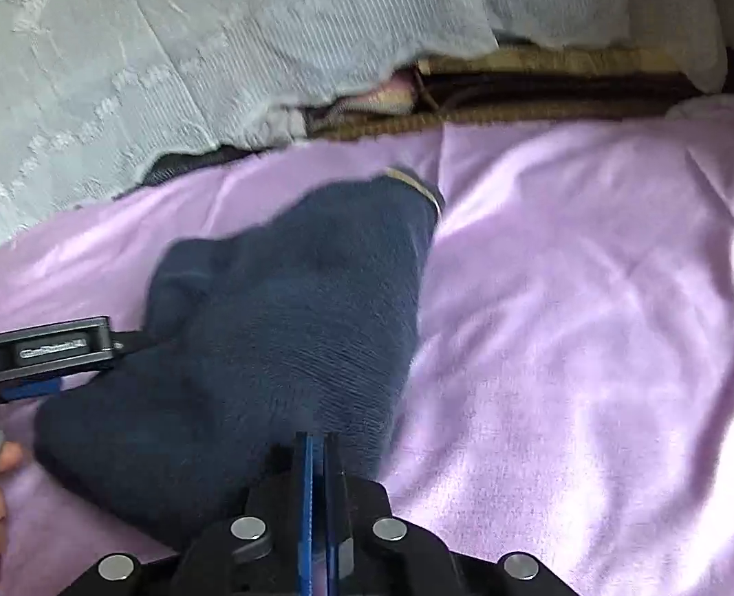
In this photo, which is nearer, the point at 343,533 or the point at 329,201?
the point at 343,533

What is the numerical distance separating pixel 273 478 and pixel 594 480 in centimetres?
11.7

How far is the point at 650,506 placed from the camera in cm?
11.4

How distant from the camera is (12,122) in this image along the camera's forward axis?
21.31 inches

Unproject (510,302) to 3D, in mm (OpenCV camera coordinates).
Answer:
(81, 1, 229)

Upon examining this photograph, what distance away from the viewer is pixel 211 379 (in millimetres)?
145

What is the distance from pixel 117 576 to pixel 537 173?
36.0 centimetres

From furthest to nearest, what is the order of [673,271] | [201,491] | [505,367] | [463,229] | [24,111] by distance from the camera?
1. [24,111]
2. [463,229]
3. [673,271]
4. [505,367]
5. [201,491]

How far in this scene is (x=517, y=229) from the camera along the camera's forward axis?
28.8cm

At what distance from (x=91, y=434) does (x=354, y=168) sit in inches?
13.14

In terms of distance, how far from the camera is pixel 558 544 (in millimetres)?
115

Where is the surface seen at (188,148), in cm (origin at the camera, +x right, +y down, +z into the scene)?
(-28.3, -25.3, 62.0)

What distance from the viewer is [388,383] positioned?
0.156 metres

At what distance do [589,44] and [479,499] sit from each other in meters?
0.593

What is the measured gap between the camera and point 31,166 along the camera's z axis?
1.962ft

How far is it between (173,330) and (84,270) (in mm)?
309

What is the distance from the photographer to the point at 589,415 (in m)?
0.157

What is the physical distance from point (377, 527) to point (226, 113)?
0.641 meters

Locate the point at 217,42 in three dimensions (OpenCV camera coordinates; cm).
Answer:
(-20.5, -38.6, 51.8)

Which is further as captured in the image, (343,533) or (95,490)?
(95,490)

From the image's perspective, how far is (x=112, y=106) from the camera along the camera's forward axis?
0.566 metres

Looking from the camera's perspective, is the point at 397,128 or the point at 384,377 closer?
the point at 384,377

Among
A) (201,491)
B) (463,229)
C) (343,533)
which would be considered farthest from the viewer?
(463,229)
